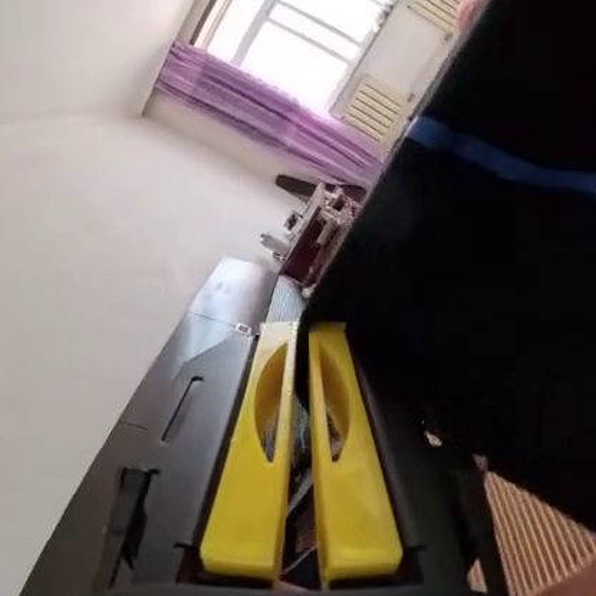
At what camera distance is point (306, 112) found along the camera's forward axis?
190.15 inches

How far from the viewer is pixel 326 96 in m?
5.037

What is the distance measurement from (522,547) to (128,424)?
1.558m

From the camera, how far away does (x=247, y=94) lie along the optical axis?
477.3 centimetres

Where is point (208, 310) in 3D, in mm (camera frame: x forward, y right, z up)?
(2569, -572, -76)

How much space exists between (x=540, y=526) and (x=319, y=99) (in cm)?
543.6

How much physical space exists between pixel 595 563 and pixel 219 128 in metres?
5.520

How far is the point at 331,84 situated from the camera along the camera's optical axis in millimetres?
4962

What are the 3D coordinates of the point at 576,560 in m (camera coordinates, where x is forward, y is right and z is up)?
(0.444, 0.423, -0.388)

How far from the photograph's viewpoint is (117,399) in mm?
1743

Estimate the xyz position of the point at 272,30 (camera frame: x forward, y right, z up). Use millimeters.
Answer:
(4723, -334, 3510)

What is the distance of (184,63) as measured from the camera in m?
4.576

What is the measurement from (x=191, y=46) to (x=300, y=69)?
142.9cm

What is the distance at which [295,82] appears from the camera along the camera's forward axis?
501.1cm

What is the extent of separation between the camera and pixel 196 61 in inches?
180.03

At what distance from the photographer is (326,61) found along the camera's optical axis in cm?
483.3
